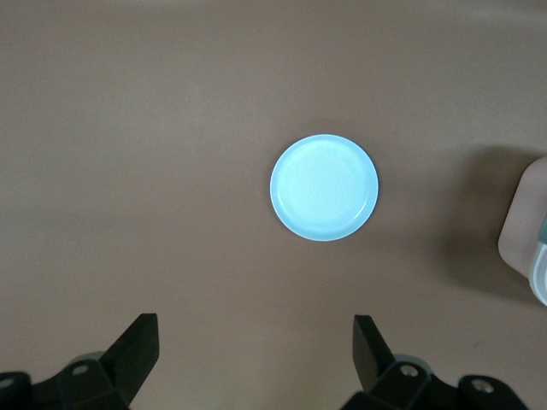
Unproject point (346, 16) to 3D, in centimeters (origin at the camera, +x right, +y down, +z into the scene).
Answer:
(11.6, -31.8, 54.4)

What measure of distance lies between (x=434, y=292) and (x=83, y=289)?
69.5 cm

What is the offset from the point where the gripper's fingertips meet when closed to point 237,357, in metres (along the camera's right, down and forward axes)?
(-0.069, 0.241, 0.507)

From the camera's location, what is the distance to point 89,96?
2.005ft

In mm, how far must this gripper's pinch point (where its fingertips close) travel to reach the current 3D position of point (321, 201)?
446

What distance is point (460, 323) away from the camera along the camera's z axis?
0.612m

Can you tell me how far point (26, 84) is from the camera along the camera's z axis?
619mm

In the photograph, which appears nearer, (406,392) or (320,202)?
(406,392)

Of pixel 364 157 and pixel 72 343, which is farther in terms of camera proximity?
pixel 72 343

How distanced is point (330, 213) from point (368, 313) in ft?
0.683

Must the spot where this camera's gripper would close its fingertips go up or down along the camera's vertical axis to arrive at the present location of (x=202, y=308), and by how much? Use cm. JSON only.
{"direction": "down", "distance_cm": 13.8}

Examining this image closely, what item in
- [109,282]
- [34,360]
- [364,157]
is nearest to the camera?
[364,157]

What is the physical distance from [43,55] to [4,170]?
23.8 cm

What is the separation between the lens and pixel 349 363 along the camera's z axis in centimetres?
64.8

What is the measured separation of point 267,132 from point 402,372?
20.58 inches

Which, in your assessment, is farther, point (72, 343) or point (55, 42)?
point (72, 343)

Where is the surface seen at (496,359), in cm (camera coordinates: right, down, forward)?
(41.3, 28.3, 61.6)

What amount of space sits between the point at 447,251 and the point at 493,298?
0.124 meters

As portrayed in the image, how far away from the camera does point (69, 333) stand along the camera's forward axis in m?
0.702

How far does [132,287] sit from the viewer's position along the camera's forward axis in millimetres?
668

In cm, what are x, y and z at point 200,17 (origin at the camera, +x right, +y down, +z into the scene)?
(-13.1, -33.0, 56.8)

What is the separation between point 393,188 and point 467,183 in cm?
12.4

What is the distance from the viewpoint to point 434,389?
0.330 feet

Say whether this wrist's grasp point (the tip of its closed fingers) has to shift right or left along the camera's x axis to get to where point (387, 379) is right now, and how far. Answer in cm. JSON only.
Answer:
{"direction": "right", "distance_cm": 4.5}

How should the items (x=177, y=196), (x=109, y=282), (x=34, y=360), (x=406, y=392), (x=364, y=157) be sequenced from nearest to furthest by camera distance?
1. (x=406, y=392)
2. (x=364, y=157)
3. (x=177, y=196)
4. (x=109, y=282)
5. (x=34, y=360)

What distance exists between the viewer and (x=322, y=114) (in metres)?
0.575

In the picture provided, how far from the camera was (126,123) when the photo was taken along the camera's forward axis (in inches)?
24.12
